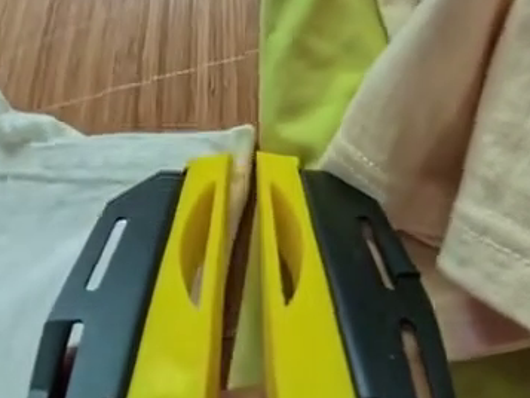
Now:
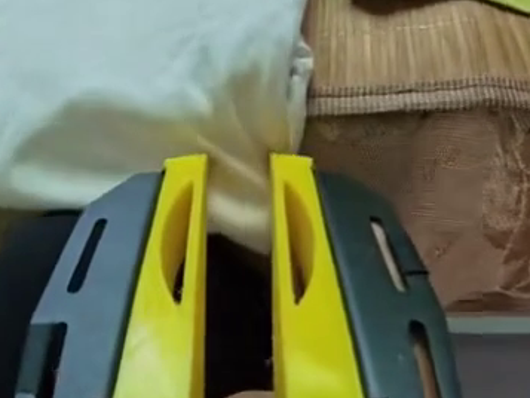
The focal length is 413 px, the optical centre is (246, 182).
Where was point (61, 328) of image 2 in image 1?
on the gripper
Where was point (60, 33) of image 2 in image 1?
out of view
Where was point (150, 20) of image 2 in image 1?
out of view
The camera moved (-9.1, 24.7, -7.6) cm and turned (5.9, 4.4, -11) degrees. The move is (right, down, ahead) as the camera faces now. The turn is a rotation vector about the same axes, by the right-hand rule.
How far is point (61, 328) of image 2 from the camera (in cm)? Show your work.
In image 1: it moves with the camera, so can't triangulate
Depth ~ 7.2 cm
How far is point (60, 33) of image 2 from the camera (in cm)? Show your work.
In image 1: out of view, so can't triangulate
Depth ~ 21.0 cm
